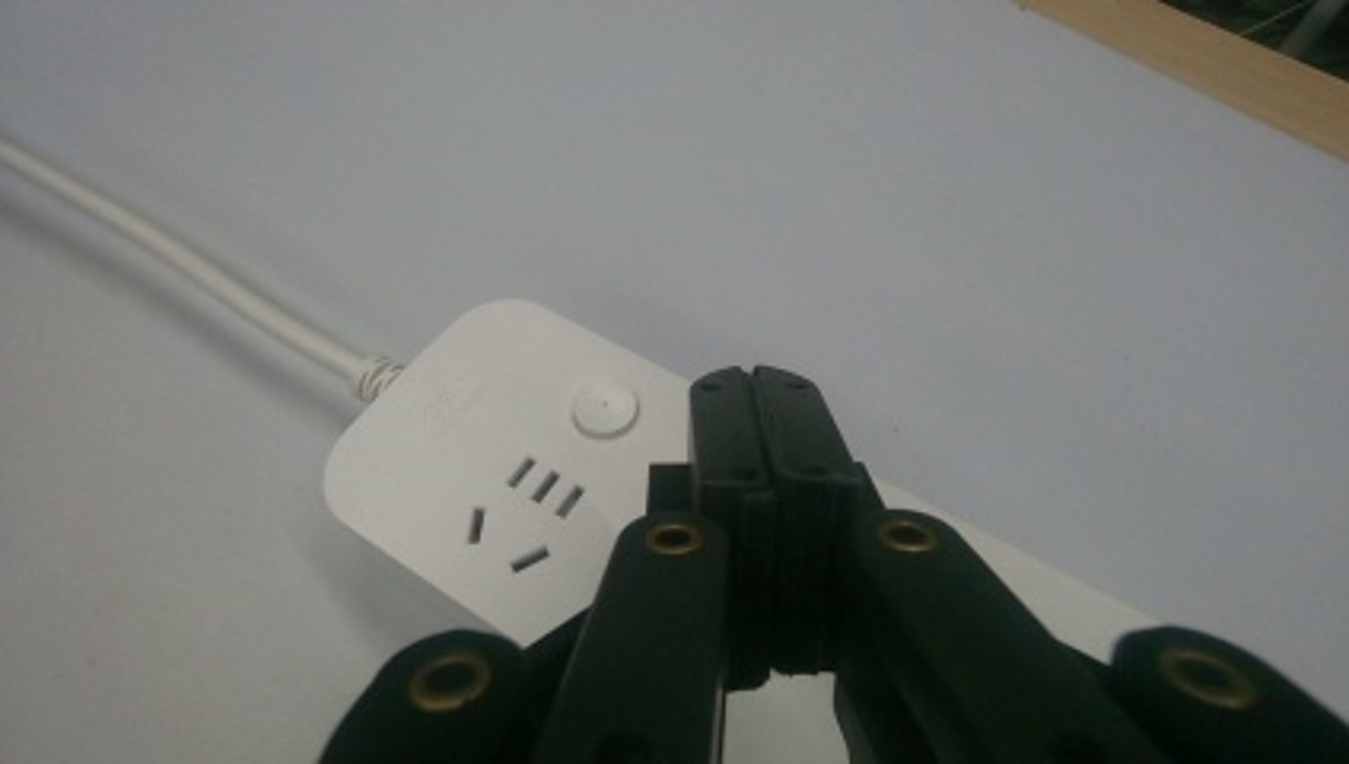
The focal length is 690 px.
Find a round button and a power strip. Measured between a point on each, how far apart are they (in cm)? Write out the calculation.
Round button: at (606, 412), depth: about 15.4 cm
Power strip: at (478, 479), depth: about 14.5 cm
Offset across the image: about 2.9 cm
Depth offset = 15.4 - 14.5 = 0.9 cm
Straight-line distance = sqrt(offset across the image^2 + depth offset^2) = sqrt(2.9^2 + 0.9^2) = 3.0 cm
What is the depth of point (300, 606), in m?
0.161
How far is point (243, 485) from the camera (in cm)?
17.7
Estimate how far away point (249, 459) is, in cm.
18.1
